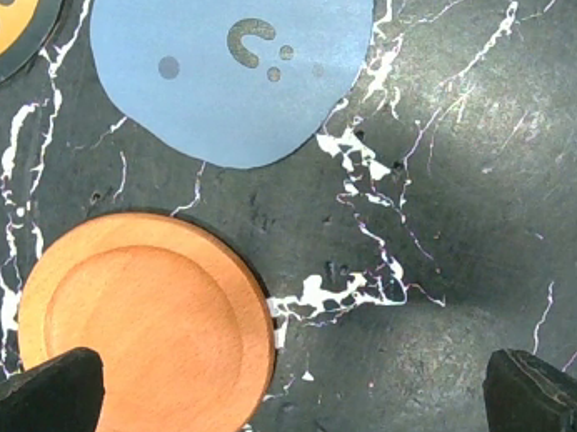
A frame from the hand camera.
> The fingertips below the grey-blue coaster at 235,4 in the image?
Yes.
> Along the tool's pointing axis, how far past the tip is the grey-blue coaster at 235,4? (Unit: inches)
4.5 inches in the pointing direction.
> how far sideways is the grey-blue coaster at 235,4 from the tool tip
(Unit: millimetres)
19 millimetres left, more or less.
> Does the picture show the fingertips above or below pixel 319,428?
The fingertips appear above pixel 319,428 in the picture.
